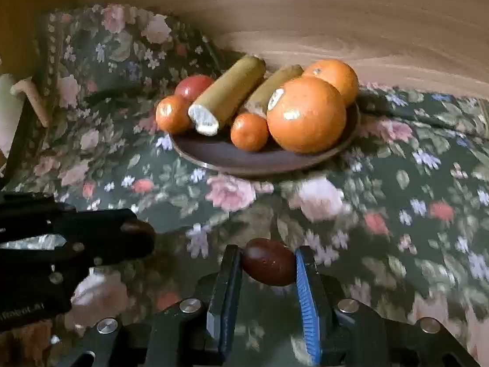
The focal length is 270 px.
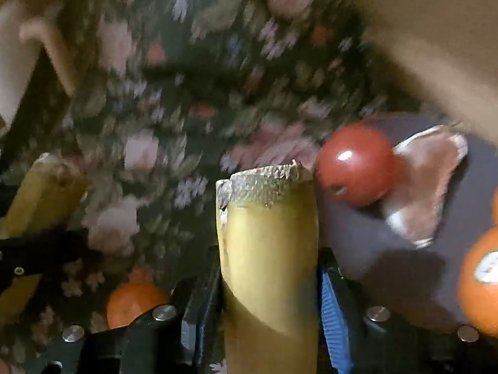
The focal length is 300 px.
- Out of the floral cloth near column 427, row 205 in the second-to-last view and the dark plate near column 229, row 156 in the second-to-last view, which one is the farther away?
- Measured from the camera, the farther of the floral cloth near column 427, row 205 in the second-to-last view and the dark plate near column 229, row 156 in the second-to-last view is the dark plate.
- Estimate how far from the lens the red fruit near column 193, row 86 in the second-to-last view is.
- The scene depth at the red fruit near column 193, row 86 in the second-to-last view is 248 millimetres.
